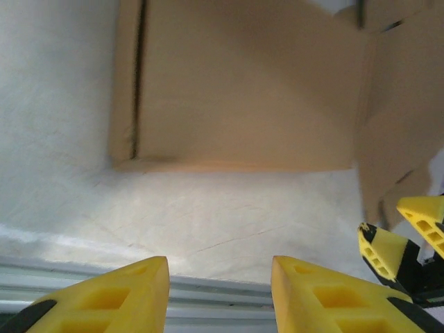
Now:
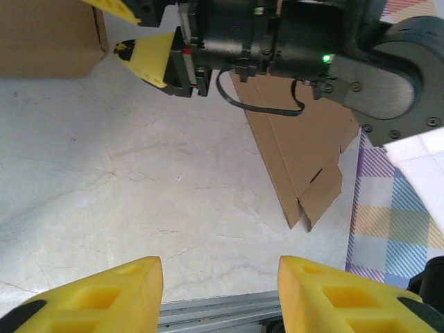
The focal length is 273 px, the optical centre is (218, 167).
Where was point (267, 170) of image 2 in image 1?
[357, 161]
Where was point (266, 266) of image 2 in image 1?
[335, 264]
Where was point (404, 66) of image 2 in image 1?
moved
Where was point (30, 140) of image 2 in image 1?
hidden
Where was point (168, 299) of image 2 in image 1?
[239, 278]
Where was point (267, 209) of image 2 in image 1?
[348, 203]
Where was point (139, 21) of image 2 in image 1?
moved
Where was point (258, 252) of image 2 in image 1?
[331, 247]
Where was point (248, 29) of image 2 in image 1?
moved
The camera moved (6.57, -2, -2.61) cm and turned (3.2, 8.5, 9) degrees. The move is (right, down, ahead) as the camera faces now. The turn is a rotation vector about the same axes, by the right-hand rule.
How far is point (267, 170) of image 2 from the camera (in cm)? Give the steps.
In image 1: (357, 161)
Lens distortion: small
Without the rotation = (357, 161) rotated by (-3.2, -8.5, -9) degrees = (308, 159)
Parallax in x = 308 - 267 = 41 px
Pixels from centre = 308 - 218 = 90 px
Depth = (focal length · move right - pixels from centre · move ahead) / parallax = (273 · 6.57 - 90 · (-2.61)) / 41 = (1793.61 - (-234.9)) / 41 = 2028.51 / 41 = 49.5 cm
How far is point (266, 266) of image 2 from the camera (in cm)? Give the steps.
In image 1: (335, 264)
Lens distortion: small
Without the rotation = (335, 264) rotated by (-3.2, -8.5, -9) degrees = (306, 260)
Parallax in x = 306 - 266 = 40 px
Pixels from centre = 306 - 218 = 88 px
Depth = (focal length · move right - pixels from centre · move ahead) / parallax = (273 · 6.57 - 88 · (-2.61)) / 40 = (1793.61 - (-229.68)) / 40 = 2023.29 / 40 = 50.6 cm
